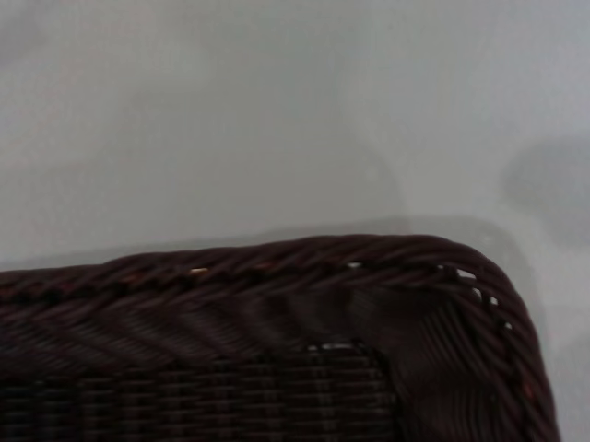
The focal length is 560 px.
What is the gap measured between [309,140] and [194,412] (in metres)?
0.143

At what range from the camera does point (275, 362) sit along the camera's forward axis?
0.876ft

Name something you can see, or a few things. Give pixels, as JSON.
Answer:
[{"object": "table", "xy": [277, 110]}, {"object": "basket", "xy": [277, 277]}]

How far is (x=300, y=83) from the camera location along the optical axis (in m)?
0.288

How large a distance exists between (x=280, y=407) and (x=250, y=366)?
2.4cm

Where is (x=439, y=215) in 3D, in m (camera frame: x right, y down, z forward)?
(0.068, -0.003, 0.274)

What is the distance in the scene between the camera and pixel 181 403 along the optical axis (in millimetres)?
262

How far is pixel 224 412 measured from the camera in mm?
262

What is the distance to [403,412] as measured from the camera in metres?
0.260

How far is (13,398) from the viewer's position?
264 millimetres

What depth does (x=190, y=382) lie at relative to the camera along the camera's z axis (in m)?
0.264

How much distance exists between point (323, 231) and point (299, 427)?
0.093 meters

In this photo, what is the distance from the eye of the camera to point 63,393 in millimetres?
264

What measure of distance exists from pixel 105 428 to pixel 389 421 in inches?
5.16

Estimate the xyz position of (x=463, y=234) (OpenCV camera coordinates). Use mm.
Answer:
(78, 6, 271)
